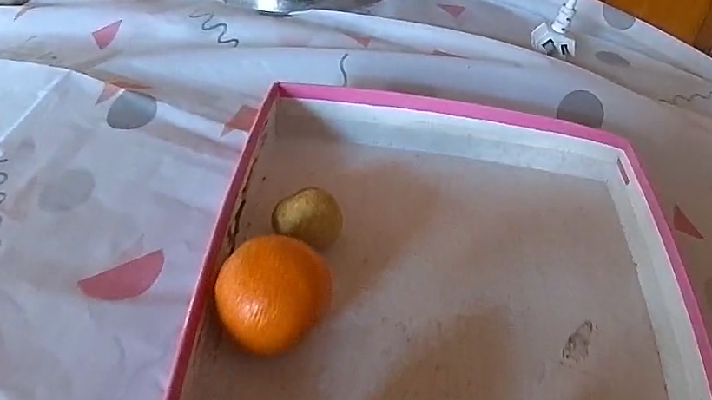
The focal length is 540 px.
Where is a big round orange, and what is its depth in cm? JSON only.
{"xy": [274, 283], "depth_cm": 16.2}
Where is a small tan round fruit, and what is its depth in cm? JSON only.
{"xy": [308, 216], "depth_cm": 20.0}
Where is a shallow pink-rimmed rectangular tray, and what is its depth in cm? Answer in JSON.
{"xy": [506, 263], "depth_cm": 22.6}
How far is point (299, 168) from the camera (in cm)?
24.6
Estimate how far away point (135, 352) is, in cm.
18.3
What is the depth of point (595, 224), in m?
0.25
